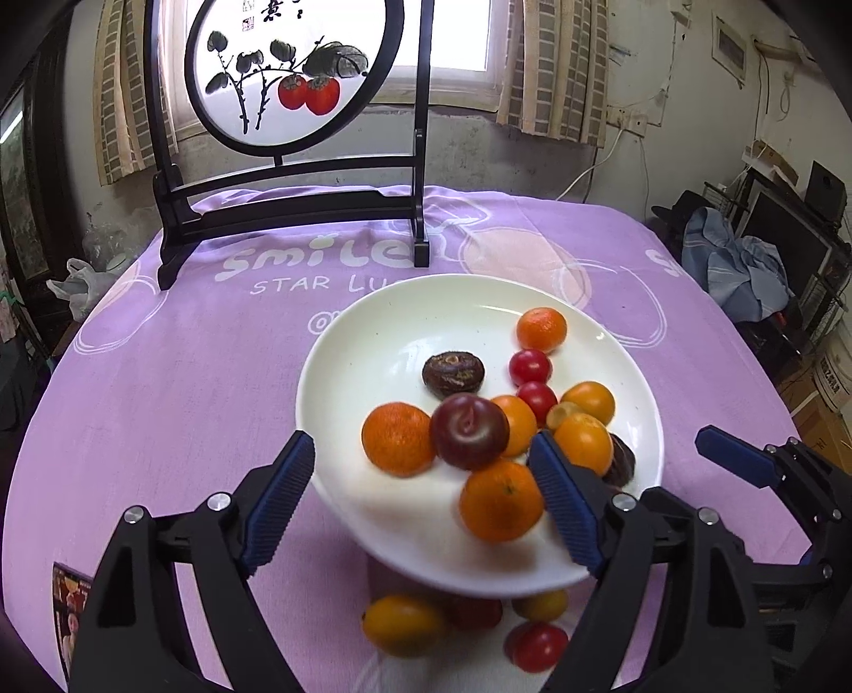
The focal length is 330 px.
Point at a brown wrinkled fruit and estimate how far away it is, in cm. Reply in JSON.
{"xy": [453, 375], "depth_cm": 21.5}
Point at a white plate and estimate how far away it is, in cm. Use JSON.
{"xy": [384, 331], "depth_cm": 25.8}
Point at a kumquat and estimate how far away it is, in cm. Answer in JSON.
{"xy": [402, 624], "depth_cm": 10.9}
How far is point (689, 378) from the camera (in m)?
0.247
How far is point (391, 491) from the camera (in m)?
0.177
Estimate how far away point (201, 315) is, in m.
0.278
